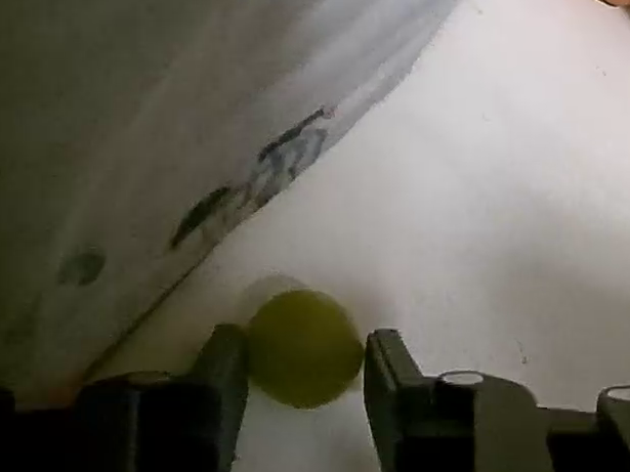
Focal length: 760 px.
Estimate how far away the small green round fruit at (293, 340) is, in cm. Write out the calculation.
Real size ≈ 2.7 cm
Opposite edges: (269, 295), (327, 403)
Size in the image = √((327 - 269)² + (403 - 295)²) = 123 px
Distance from the camera = focal length × real size / size in the image = 760 × 2.7 / 123 = 16.7 cm
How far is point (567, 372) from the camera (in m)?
0.196
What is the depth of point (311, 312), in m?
0.163
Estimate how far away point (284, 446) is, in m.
0.160
